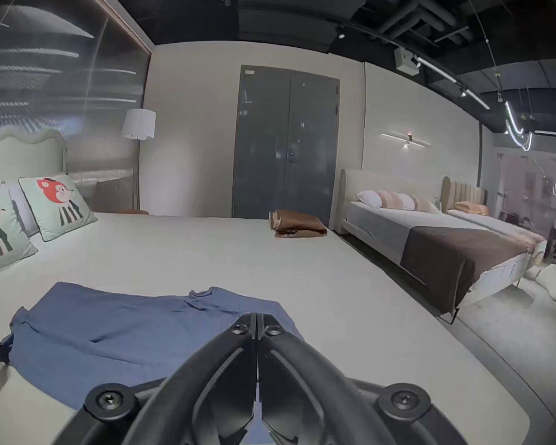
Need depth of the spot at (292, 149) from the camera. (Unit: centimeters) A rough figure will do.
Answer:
Looks like 281 centimeters.
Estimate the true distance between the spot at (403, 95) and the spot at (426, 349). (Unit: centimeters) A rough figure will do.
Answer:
Estimated: 393 centimeters.
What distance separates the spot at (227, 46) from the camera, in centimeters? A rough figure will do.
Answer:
Depth: 226 centimeters.
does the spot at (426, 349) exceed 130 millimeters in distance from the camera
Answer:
yep
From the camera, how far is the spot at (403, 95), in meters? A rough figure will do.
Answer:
About 2.80 meters from the camera.
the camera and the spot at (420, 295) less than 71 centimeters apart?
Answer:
nope
